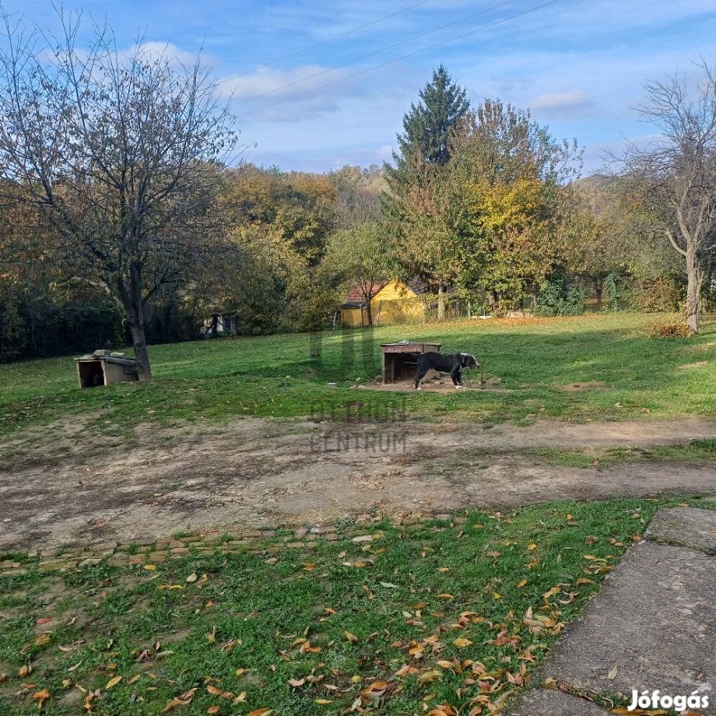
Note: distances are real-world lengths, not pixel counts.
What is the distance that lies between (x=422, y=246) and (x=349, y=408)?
75.5 feet

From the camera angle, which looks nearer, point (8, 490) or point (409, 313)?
point (8, 490)

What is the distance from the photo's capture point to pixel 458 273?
102 feet

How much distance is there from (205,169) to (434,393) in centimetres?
662

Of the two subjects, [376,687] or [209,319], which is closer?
[376,687]

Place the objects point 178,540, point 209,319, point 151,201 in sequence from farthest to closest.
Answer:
point 209,319
point 151,201
point 178,540

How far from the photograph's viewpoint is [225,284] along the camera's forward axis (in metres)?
13.5

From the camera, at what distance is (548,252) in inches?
1192

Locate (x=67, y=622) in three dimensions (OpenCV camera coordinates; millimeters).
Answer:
(-1708, 1557, 3590)

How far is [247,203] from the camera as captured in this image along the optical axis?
3806cm

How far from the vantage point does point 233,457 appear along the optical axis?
7.05m

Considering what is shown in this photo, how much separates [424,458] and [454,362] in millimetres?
4705

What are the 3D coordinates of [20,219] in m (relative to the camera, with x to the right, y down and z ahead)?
(-6.59, -2.70, 11.95)

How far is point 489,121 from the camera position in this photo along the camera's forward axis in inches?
1280

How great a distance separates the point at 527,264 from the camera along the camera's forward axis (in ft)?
99.7

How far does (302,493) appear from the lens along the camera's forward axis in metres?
5.63

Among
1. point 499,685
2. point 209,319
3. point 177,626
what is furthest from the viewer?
point 209,319

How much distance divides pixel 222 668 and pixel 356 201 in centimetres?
6265

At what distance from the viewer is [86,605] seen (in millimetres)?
3777

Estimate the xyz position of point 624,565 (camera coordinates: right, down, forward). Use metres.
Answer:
(1.51, 1.18, 3.47)

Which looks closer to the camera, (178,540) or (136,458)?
(178,540)

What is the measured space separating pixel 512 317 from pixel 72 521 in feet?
90.5

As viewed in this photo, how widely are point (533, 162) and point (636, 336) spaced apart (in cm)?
1627
